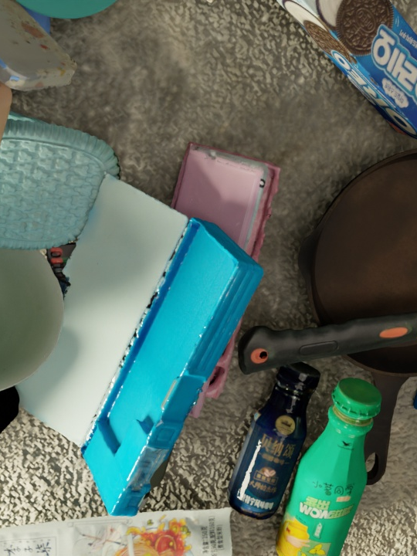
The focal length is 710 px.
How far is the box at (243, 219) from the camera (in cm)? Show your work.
Opposite edges: (258, 159), (191, 414)
Physical size ~ 23.5 cm
Size in the image = sqrt((258 - 191)**2 + (414 - 159)**2) = 264 px
Depth = focal length * physical size / size in the image = 710 * 23.5 / 264 = 63.2 cm
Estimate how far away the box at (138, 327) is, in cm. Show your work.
Opposite edges: (227, 235), (98, 494)
Physical size ~ 24.8 cm
Size in the image = sqrt((227 - 98)**2 + (494 - 235)**2) = 289 px
Depth = focal length * physical size / size in the image = 710 * 24.8 / 289 = 60.9 cm
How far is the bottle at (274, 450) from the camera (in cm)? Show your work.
Opposite edges: (305, 363), (246, 515)
Physical size ~ 16.3 cm
Size in the image = sqrt((305 - 246)**2 + (515 - 363)**2) = 163 px
Depth = focal length * physical size / size in the image = 710 * 16.3 / 163 = 71.0 cm
